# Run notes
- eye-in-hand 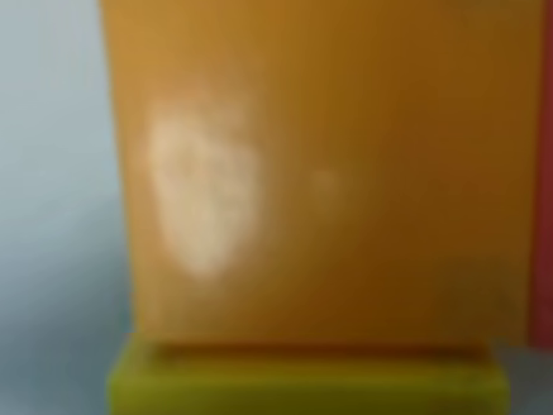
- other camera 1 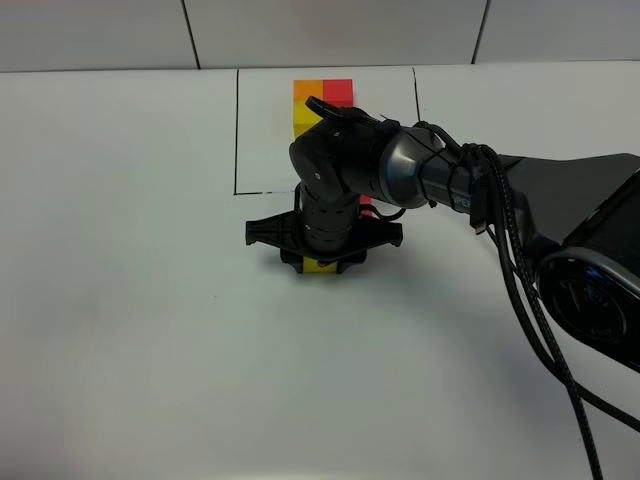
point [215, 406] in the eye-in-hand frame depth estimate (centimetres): 8
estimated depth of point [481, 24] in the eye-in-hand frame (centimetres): 8
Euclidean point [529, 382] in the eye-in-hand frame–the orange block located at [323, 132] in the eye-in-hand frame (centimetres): 6
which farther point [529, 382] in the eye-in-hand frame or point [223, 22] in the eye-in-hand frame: point [529, 382] in the eye-in-hand frame
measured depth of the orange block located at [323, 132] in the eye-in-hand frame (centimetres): 8
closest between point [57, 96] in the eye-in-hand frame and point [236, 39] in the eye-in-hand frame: point [236, 39] in the eye-in-hand frame
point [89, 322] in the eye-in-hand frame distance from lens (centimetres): 12
